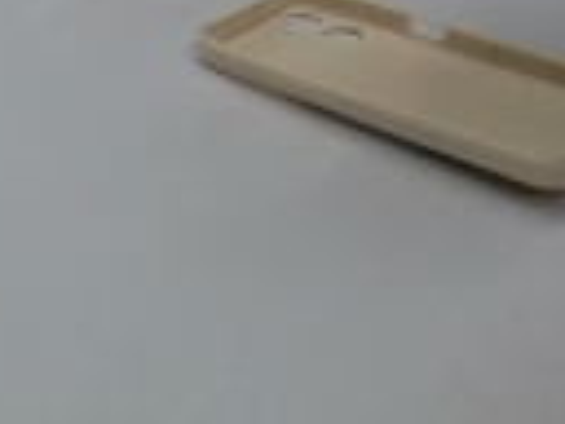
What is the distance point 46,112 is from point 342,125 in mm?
118

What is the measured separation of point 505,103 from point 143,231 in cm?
16.9

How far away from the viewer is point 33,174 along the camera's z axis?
13.52 inches

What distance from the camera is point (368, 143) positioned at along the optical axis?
386 millimetres

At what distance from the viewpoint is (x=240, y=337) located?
11.41 inches

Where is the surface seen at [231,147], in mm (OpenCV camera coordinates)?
(-21, -24, 372)

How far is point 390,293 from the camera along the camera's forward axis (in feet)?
1.04

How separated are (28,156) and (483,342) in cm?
17.3

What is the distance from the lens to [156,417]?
25.9 centimetres

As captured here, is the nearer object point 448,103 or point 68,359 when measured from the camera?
point 68,359

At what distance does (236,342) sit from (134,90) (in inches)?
5.93

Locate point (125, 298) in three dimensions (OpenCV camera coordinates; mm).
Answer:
(-50, 27, 297)

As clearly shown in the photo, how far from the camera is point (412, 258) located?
331 millimetres

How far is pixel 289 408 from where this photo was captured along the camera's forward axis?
0.885 ft

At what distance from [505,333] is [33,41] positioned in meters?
0.24

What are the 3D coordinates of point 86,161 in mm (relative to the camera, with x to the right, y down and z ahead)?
(-74, -19, 354)

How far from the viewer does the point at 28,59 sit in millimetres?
410

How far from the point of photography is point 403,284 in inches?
12.57

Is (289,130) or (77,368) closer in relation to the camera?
(77,368)

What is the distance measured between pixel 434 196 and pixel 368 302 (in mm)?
67
